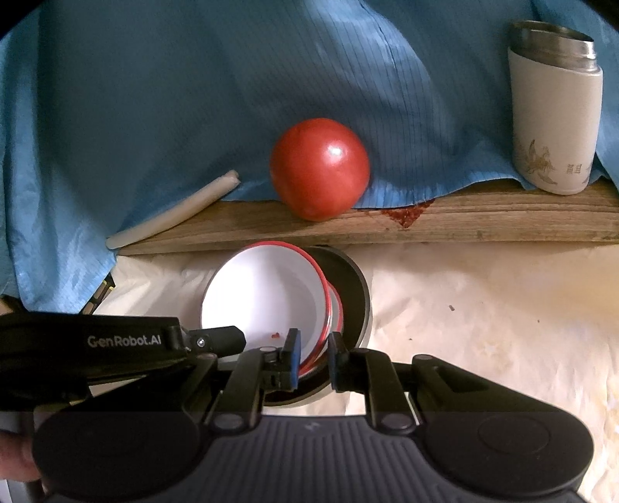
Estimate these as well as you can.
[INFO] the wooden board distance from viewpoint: 0.16 metres
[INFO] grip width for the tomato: 0.07 metres
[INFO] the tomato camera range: 0.17 metres
